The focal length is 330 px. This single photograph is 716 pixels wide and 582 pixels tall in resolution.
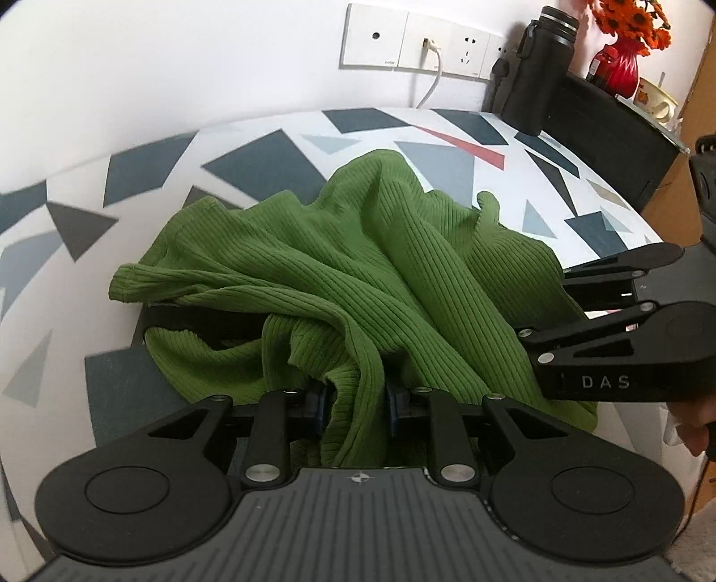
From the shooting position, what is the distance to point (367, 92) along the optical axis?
15.22 inches

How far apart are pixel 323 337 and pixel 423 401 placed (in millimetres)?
44

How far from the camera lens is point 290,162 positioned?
28.3cm

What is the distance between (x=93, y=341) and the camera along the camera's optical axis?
0.489 feet

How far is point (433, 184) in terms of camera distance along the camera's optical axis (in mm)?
295

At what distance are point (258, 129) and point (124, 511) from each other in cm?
36.2

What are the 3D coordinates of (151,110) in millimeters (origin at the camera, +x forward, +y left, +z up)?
(269, 229, 200)

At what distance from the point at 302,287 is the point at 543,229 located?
10.36 inches

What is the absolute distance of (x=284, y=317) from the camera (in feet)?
0.41

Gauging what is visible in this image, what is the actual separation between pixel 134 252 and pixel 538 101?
57.8 centimetres

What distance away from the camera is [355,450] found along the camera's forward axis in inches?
4.13

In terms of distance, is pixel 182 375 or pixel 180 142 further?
pixel 180 142

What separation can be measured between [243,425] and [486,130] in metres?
0.49

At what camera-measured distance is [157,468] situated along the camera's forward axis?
0.175 ft

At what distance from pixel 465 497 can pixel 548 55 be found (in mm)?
569

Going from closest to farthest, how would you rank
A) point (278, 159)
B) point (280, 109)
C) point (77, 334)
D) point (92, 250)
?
point (77, 334) → point (92, 250) → point (278, 159) → point (280, 109)

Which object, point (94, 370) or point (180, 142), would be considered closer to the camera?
point (94, 370)

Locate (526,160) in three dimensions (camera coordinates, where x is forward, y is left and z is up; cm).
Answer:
(38.2, -22.4, 17.9)

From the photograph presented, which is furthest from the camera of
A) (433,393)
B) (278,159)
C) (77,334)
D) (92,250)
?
(278,159)

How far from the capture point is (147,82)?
24.3 centimetres

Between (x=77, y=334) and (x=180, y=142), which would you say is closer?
(x=77, y=334)

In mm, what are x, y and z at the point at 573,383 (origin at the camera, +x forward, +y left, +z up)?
(116, -91, -39)

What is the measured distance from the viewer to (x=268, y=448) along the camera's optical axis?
0.219ft
